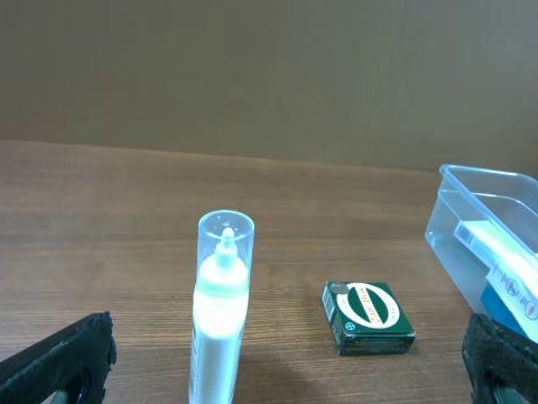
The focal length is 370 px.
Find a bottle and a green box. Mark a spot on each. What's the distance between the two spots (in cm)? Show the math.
Bottle: pixel (222, 309), depth ~ 18.2 cm
Green box: pixel (368, 317), depth ~ 31.0 cm
Difference across the image ~ 10.9 cm
Depth difference = 31.0 - 18.2 = 12.8 cm
Distance = sqrt(difference across the image**2 + depth difference**2) = sqrt(10.9**2 + 12.8**2) = 16.8 cm
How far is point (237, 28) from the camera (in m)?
0.521
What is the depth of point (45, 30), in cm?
48.2
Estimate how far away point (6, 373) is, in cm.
6.3
